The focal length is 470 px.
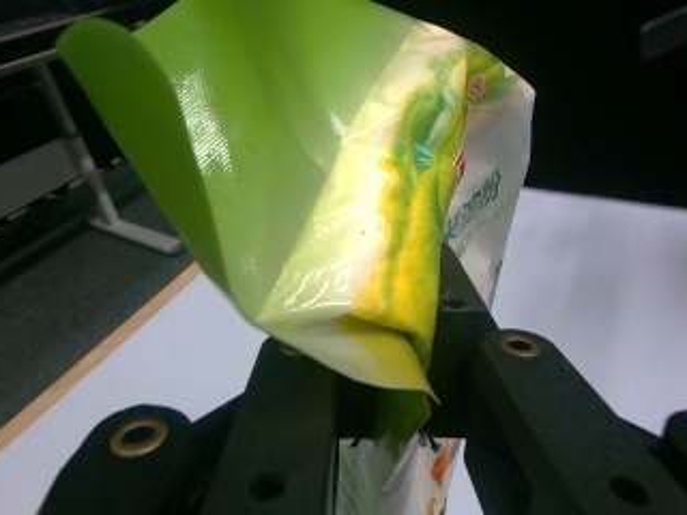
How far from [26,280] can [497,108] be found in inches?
76.15

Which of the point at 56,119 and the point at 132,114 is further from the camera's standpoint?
the point at 56,119

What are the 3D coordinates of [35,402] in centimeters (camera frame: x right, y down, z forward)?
(-28.2, 13.2, 42.0)

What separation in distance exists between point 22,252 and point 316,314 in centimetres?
212.9

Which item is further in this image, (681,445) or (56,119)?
(56,119)

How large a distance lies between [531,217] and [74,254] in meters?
1.727

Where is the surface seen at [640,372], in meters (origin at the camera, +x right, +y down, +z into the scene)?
(0.237, 0.091, 0.370)

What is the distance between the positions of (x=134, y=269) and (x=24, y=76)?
2.400 ft

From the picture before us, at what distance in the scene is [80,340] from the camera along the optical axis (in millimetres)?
1381

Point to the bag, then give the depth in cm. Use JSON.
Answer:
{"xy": [335, 215], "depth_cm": 7.7}

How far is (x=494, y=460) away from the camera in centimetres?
6.8

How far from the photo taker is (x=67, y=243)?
1809mm

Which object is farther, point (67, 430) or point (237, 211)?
point (67, 430)

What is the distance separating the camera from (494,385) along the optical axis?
0.218 feet

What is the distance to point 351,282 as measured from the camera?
71 mm

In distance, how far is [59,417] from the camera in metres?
0.388

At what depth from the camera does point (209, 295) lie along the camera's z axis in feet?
1.632

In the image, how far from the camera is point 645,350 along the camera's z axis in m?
0.386
